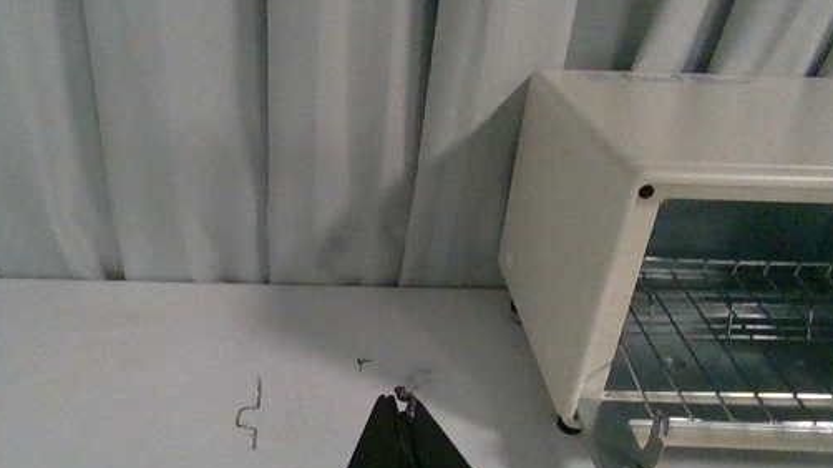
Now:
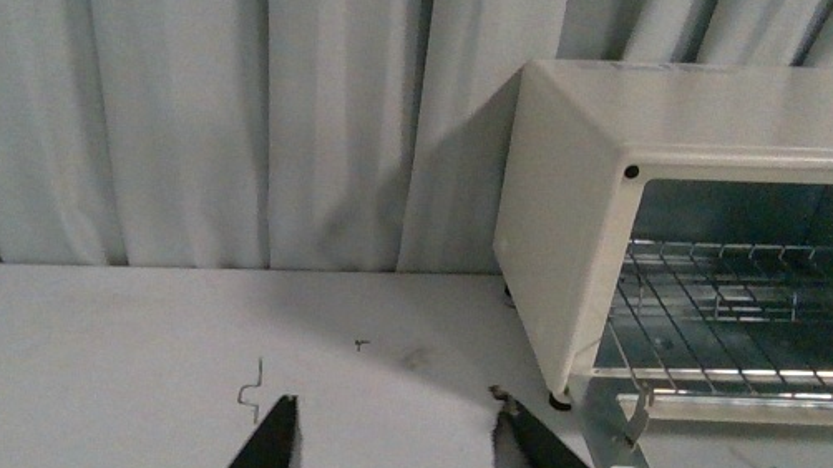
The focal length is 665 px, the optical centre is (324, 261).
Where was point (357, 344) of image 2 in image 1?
[359, 363]
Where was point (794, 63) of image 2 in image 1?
[809, 74]
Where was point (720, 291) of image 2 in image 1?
[733, 308]
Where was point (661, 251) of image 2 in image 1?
[672, 267]
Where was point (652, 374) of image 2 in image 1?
[665, 397]
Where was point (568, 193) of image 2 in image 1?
[578, 210]
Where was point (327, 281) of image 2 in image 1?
[328, 296]
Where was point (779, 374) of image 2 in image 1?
[796, 397]
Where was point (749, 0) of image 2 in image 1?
[764, 9]
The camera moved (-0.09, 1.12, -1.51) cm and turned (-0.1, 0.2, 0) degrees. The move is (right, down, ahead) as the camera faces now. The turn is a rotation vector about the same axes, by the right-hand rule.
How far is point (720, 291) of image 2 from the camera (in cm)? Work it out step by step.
Same point in image 1: (733, 308)
Lens distortion: small
With the camera's turn undone = (733, 308) rotated by (0.1, -0.2, 0) degrees = (730, 307)
Disparity in y = 307 - 291 = 16 px
Pixels from centre = 307 - 261 = 46 px
Depth = (focal length * move down - pixels from centre * move ahead) / disparity = (665 * 1.12 - 46 * (-1.51)) / 16 = (744.8 - (-69.46)) / 16 = 814.26 / 16 = 50.9 cm
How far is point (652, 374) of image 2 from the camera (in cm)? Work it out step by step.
Same point in image 1: (665, 397)
Lens distortion: small
With the camera's turn undone = (665, 397) rotated by (0.1, -0.2, 0) degrees = (662, 396)
Disparity in y = 396 - 374 = 22 px
Pixels from centre = 396 - 261 = 135 px
Depth = (focal length * move down - pixels from centre * move ahead) / disparity = (665 * 1.12 - 135 * (-1.51)) / 22 = (744.8 - (-203.85)) / 22 = 948.65 / 22 = 43.1 cm
